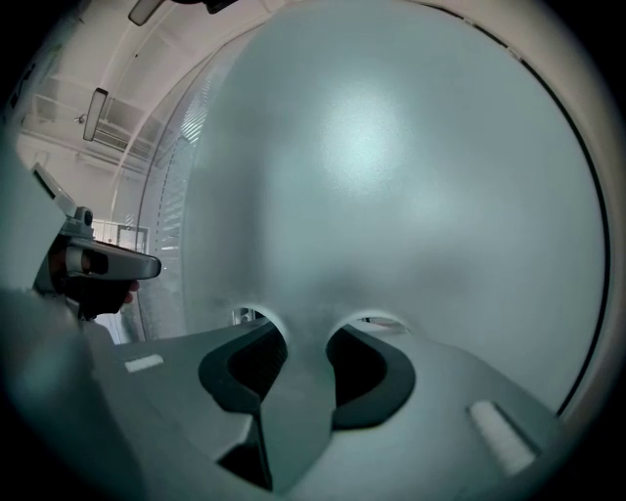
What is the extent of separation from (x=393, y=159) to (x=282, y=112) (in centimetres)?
17.5

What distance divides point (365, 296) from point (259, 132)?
25.0 cm

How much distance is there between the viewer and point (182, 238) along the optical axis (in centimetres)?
16.8

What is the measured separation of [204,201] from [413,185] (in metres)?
0.255

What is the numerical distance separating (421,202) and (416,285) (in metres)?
0.081

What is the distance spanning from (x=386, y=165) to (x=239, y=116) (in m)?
0.254

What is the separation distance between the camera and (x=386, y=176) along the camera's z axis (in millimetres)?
135

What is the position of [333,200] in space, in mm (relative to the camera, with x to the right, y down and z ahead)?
(22, -48, 149)

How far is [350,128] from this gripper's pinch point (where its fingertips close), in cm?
20.7

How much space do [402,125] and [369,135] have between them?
0.046 m

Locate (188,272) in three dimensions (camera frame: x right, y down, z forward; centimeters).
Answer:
(-16.6, 3.6, 16.3)

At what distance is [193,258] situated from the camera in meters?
0.162

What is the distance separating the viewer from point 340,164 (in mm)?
149

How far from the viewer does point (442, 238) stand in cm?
11.1

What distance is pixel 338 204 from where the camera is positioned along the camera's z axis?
14.7 cm

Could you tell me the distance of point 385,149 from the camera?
0.136 metres

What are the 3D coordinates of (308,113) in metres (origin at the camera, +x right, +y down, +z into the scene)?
(-0.004, -0.184, 0.163)

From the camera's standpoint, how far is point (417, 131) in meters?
0.126

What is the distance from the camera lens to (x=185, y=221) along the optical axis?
6.68 inches

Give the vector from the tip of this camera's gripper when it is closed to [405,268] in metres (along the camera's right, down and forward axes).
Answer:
(0.090, -0.033, 0.010)
